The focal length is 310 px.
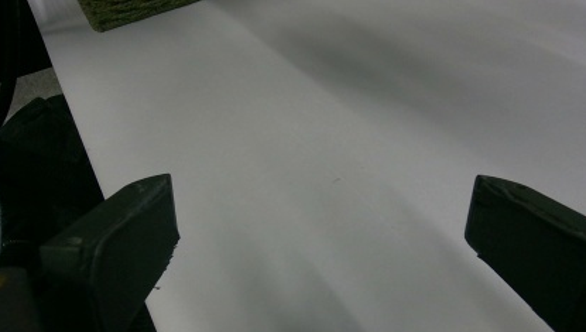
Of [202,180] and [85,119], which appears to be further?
[85,119]

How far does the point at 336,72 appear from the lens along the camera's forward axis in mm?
258

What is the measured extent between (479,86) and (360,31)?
0.12m

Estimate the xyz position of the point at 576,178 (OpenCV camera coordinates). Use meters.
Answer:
(0.175, 0.008, 0.186)

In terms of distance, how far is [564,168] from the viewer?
0.19 metres

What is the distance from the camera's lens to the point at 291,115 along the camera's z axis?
8.97 inches

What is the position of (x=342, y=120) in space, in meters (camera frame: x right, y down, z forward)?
(0.036, -0.033, 0.223)

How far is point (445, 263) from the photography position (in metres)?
0.16

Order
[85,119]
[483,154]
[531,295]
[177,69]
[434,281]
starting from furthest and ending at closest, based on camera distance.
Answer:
[177,69] → [85,119] → [483,154] → [434,281] → [531,295]

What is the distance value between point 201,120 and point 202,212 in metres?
0.08

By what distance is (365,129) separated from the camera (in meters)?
0.22

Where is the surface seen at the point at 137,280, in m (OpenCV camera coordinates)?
(-0.035, 0.026, 0.069)

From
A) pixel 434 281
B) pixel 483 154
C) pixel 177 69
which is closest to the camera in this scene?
pixel 434 281

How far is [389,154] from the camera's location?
202 millimetres

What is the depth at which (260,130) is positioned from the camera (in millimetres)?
219

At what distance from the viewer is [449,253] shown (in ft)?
0.53

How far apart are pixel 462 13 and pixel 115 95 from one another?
0.34 m

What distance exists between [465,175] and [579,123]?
104 millimetres

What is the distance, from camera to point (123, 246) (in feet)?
0.21

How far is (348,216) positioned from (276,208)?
42mm

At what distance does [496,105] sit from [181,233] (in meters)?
0.24

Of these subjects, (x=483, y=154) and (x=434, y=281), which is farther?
(x=483, y=154)

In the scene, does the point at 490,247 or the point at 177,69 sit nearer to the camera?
the point at 490,247
